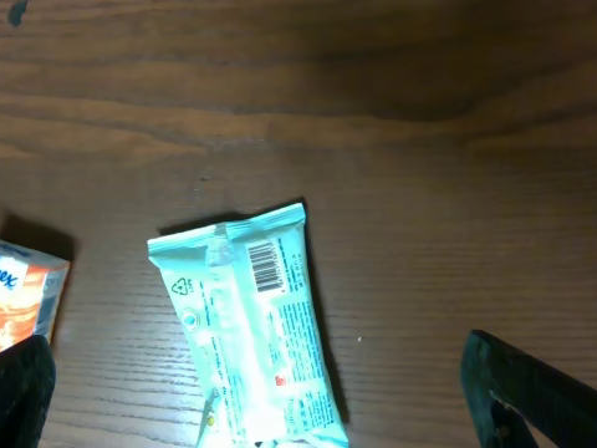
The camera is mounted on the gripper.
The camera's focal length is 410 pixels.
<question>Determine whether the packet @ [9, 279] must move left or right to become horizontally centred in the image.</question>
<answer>Right</answer>
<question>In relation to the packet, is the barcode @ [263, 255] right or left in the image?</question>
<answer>Right</answer>
